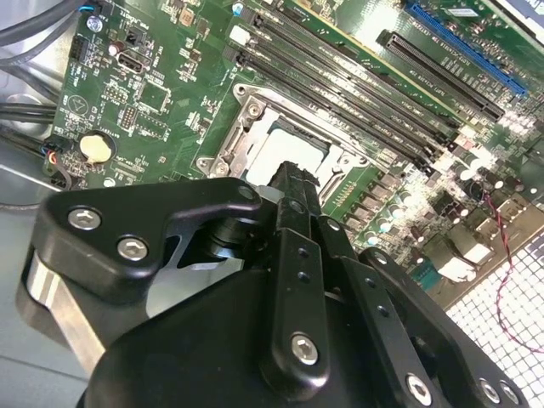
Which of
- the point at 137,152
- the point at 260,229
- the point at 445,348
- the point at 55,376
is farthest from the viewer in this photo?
the point at 137,152

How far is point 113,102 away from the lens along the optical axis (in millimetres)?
209

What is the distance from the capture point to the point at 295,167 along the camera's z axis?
0.16 metres

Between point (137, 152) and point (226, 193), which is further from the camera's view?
point (137, 152)

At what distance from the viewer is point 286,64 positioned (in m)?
0.20

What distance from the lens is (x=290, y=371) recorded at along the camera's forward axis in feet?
0.19

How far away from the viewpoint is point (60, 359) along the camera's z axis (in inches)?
6.04

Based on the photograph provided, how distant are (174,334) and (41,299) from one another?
34 mm

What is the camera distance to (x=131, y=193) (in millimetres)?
84

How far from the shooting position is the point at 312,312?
0.236 ft

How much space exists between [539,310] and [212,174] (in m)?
0.22

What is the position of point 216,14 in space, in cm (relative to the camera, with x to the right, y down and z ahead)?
(-3.0, -10.4, 18.5)

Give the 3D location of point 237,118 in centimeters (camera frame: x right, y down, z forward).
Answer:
(-2.0, -5.2, 21.0)

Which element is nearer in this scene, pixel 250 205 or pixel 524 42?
pixel 250 205

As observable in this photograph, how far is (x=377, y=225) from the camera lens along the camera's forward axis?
0.847ft

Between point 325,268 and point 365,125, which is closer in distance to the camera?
point 325,268

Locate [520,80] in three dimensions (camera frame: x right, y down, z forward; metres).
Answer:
(0.136, -0.066, 0.181)

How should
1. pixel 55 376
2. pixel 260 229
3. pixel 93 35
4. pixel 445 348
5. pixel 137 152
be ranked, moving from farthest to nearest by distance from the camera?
pixel 137 152 → pixel 93 35 → pixel 55 376 → pixel 260 229 → pixel 445 348

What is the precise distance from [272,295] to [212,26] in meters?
0.17

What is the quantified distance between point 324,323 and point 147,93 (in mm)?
186

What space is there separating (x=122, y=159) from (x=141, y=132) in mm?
26

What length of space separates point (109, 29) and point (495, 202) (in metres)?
0.28

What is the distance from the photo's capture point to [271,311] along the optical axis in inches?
2.73
